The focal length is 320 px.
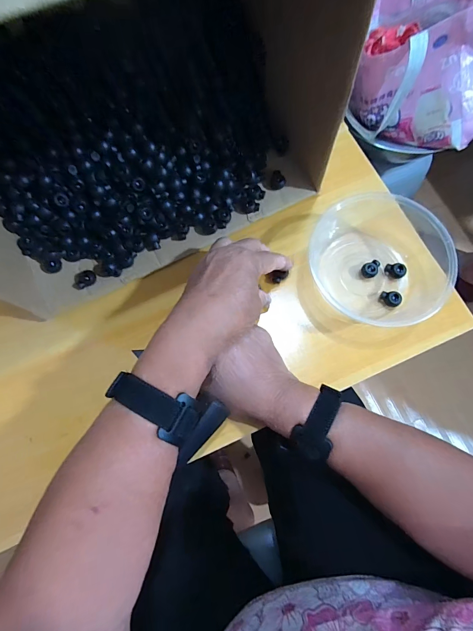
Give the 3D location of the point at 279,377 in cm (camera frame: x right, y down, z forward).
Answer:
(4.1, 5.9, 30.6)

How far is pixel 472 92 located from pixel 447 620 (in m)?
0.642

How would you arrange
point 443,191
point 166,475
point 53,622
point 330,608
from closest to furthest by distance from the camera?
point 53,622
point 166,475
point 330,608
point 443,191

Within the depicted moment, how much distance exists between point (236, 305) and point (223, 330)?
0.025 meters

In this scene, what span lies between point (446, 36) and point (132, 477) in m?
0.643

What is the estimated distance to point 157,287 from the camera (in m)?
0.386

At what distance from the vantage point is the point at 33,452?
1.118ft

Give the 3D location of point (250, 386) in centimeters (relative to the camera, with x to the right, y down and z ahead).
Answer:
(1.3, 6.5, 29.5)

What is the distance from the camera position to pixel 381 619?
0.753 ft

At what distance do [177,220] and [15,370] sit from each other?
0.800 feet

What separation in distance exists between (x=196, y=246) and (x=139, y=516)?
27.7cm

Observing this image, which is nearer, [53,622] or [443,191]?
[53,622]

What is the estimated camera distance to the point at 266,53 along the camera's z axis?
349 mm

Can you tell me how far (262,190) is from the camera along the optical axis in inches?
15.46

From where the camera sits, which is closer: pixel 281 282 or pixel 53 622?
pixel 53 622

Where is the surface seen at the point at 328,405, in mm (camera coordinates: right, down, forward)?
(85, 83, 296)

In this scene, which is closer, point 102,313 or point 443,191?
point 102,313

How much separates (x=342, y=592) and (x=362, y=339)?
0.770 feet

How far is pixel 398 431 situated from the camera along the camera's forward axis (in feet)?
0.891

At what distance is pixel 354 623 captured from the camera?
0.768 ft

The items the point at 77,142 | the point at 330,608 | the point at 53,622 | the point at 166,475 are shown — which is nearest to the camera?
the point at 53,622

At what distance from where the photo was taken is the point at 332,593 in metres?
0.277

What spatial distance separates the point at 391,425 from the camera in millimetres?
277
